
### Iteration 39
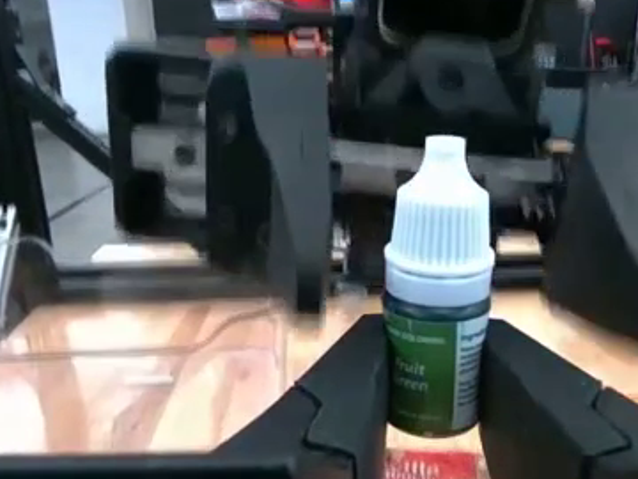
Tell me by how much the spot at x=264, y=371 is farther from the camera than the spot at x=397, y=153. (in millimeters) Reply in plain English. It's 248 mm deeper.
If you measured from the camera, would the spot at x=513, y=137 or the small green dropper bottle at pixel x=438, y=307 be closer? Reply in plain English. The small green dropper bottle at pixel x=438, y=307 is closer to the camera.
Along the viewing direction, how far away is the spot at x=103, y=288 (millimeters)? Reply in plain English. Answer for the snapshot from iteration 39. The camera is 639 mm from the spot at x=103, y=288.
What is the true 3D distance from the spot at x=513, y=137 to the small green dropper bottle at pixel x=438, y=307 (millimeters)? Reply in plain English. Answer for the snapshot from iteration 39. Around 93 mm.

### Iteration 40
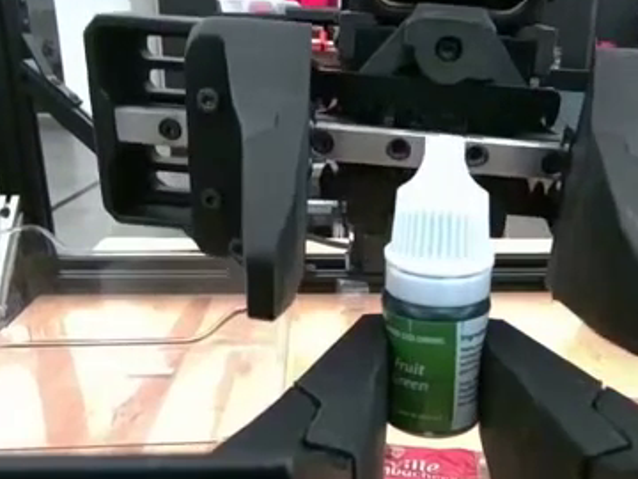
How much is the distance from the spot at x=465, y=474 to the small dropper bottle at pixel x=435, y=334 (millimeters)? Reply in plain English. approx 278 mm
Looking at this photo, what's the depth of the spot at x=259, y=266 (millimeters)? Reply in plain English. 87 mm from the camera.

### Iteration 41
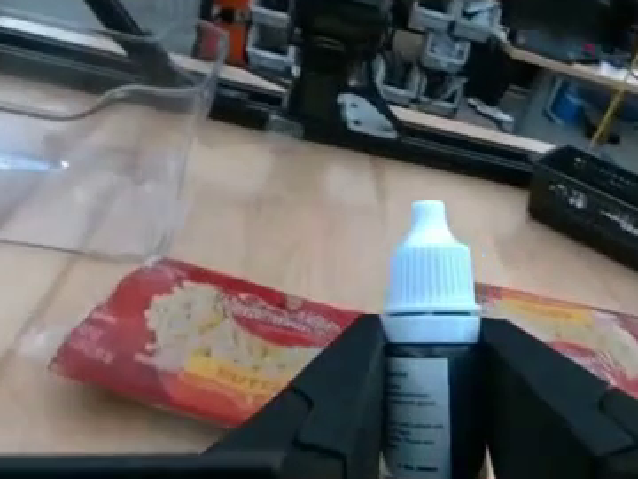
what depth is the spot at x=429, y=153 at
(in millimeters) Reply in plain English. Roughly 571 mm from the viewpoint.
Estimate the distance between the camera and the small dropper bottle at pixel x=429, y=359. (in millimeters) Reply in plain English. It's roughly 91 mm from the lens.
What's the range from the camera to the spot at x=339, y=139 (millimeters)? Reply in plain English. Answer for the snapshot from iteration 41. The depth is 563 mm.
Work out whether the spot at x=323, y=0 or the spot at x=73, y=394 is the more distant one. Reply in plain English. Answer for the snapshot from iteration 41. The spot at x=323, y=0, it's more distant.

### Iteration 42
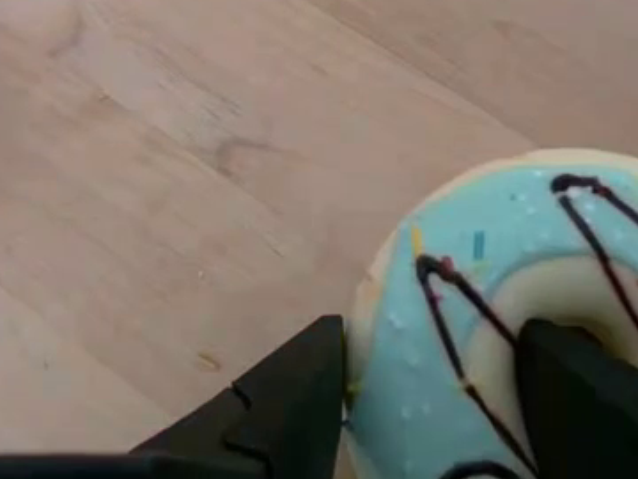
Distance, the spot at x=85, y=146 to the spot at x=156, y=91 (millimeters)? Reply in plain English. Somewhere around 21 mm.
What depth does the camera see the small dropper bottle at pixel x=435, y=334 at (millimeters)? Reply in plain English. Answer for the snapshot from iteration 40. I'd say 91 mm.
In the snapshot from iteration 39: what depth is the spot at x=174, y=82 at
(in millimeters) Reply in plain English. Maybe 167 mm.
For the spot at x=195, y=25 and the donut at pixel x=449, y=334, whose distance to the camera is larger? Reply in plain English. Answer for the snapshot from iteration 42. The spot at x=195, y=25 is the more distant one.
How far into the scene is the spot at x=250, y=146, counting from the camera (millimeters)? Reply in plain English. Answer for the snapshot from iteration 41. 521 mm.
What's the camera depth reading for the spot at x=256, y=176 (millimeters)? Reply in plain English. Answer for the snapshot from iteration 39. Somewhere near 154 mm.
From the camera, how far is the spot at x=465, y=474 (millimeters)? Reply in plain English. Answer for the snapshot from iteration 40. It's 330 mm away.
